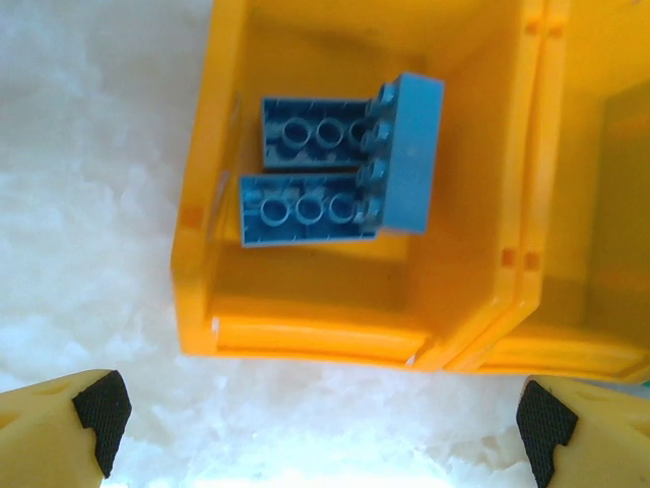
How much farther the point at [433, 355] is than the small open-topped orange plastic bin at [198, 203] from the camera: 0.049 meters.
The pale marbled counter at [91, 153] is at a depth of 0.191 meters.
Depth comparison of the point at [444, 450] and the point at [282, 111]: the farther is the point at [444, 450].
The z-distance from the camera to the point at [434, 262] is 0.195 meters.
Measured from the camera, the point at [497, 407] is 0.233 meters away.
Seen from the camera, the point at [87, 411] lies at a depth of 0.080 meters.
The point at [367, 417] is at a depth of 0.217 meters.
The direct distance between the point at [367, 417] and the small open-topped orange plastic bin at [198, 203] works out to 0.153 meters.
